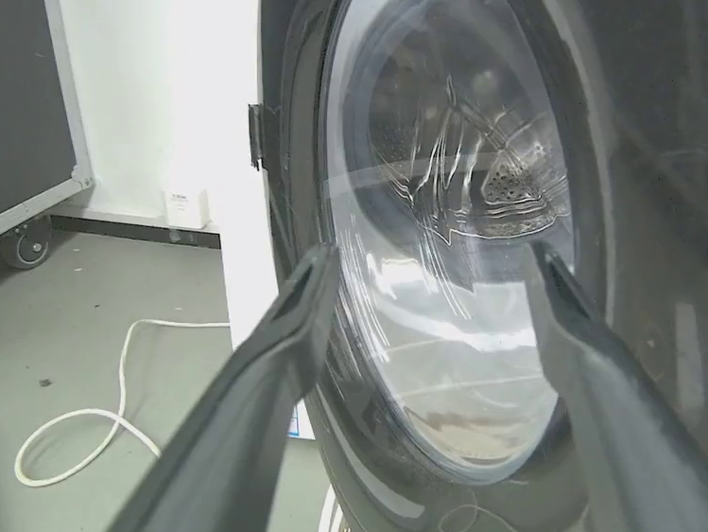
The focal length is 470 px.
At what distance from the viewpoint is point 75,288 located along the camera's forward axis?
1122mm

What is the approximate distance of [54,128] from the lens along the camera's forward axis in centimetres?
110.8

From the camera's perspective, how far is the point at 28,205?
3.583ft

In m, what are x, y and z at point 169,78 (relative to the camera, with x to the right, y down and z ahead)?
(-0.400, -0.412, 1.069)

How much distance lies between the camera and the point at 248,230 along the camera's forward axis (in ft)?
1.793

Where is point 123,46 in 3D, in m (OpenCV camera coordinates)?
(-0.493, -0.472, 1.054)

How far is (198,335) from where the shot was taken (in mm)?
962

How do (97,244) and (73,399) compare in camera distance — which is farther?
(97,244)

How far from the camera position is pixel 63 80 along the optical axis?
1.093 meters

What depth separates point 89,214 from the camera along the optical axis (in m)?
1.305

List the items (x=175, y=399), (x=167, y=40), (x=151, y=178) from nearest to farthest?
(x=175, y=399)
(x=167, y=40)
(x=151, y=178)

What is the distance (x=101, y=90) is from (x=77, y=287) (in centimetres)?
44.1

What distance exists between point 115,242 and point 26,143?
0.327m

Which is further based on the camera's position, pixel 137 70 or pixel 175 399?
pixel 137 70

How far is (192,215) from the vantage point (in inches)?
48.14

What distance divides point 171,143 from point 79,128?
21.5 cm

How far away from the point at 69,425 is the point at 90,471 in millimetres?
107

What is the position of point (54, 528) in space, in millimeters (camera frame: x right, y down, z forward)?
(-364, 321, 647)

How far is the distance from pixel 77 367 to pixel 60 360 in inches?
1.84

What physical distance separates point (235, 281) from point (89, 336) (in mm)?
533

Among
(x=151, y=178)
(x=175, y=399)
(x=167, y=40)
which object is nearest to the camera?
(x=175, y=399)

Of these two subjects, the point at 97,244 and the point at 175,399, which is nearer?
the point at 175,399

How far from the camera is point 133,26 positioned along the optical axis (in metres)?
1.027
